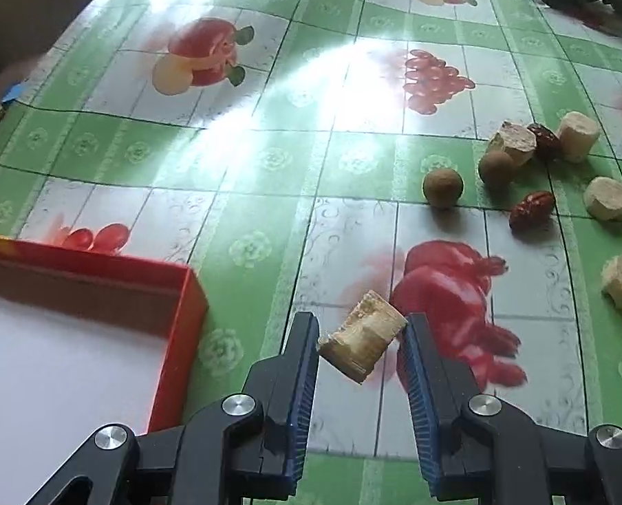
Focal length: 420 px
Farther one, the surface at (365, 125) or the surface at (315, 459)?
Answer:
The surface at (365, 125).
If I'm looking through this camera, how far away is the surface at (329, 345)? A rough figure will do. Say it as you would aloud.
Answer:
Eleven centimetres.
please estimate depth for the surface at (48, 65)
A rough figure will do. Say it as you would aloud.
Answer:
Thirty centimetres.
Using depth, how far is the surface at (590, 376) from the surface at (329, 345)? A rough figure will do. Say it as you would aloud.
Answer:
Fourteen centimetres.
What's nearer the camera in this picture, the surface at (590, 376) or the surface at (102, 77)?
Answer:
The surface at (590, 376).
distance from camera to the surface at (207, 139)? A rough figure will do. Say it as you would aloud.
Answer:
Twenty-eight centimetres.
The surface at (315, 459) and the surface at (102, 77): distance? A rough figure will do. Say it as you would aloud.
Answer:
Thirty-two centimetres.
